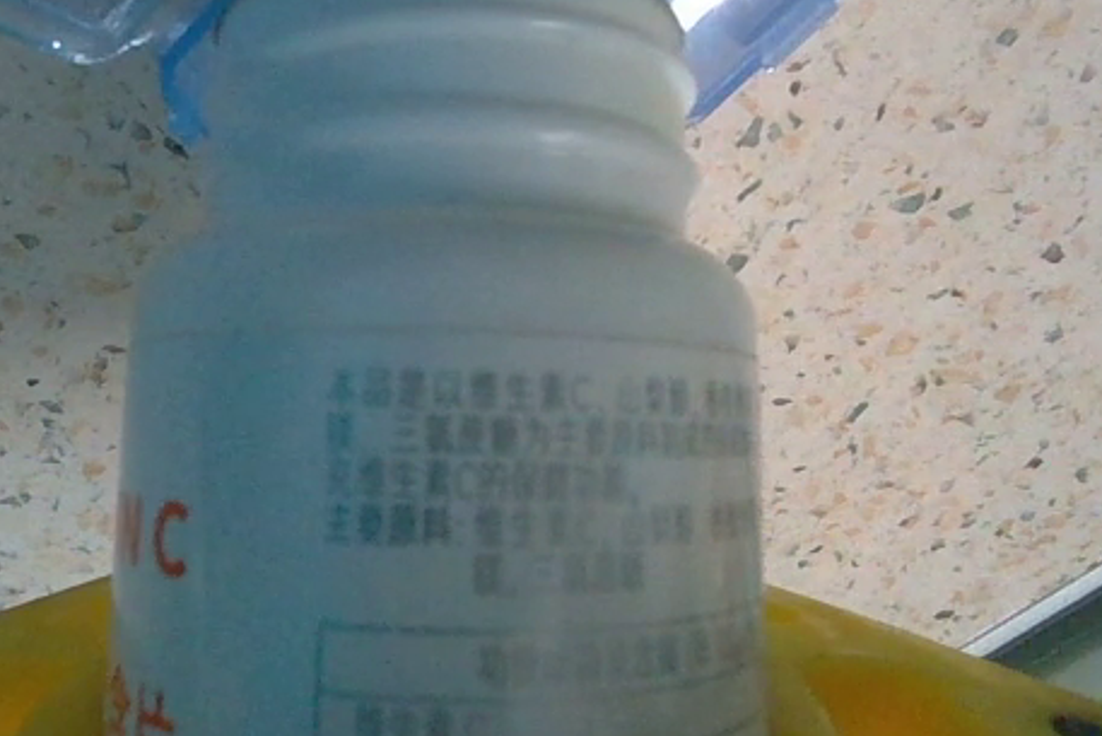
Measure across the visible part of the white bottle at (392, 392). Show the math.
Real size ≈ 4.7 cm
Endpoints: (126, 392), (758, 392)
Size in the image = 758 - 126 = 632 px
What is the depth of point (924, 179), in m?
0.118
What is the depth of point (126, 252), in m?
0.110
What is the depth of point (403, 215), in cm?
6.1
